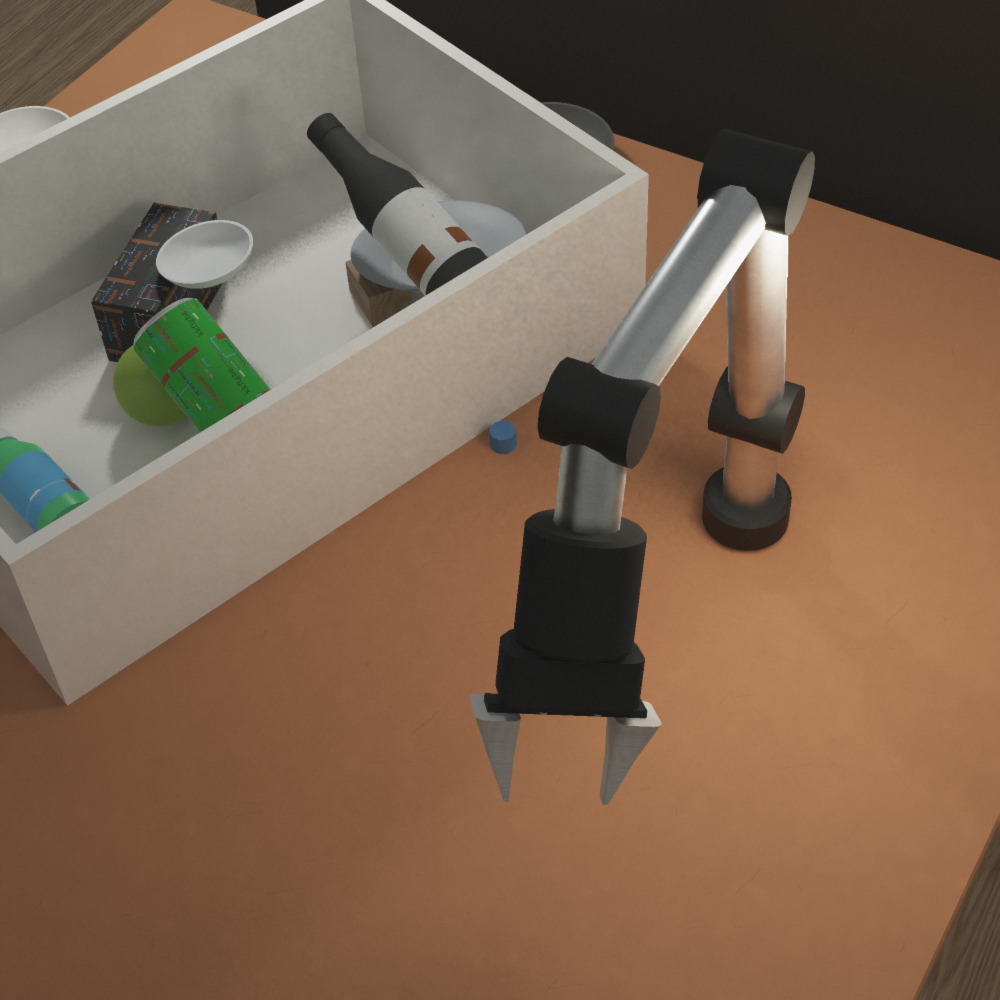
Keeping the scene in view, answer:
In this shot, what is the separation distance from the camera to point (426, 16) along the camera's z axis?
193.0cm

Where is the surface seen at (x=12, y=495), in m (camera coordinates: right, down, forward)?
(-0.391, -0.004, 1.386)

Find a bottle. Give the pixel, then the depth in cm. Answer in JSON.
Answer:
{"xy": [35, 483], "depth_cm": 137.6}

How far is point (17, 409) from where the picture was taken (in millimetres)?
1499

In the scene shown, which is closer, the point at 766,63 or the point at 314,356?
the point at 314,356

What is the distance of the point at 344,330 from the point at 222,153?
222 millimetres

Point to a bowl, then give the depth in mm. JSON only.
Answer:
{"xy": [205, 254], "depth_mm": 1509}

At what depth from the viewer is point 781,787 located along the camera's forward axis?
122.8 cm

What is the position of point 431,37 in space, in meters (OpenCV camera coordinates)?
(-0.061, -0.414, 1.547)

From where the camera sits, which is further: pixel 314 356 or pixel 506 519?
pixel 314 356

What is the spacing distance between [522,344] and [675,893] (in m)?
0.480

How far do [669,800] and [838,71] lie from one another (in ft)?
2.663

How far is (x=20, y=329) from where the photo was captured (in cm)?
156.5

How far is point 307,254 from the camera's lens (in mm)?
1615

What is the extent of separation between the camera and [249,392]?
4.501 ft

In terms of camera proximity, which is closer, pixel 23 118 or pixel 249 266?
pixel 249 266

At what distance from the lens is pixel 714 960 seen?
3.756 feet

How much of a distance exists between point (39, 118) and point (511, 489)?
2.260ft

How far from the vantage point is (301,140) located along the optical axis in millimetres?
1675
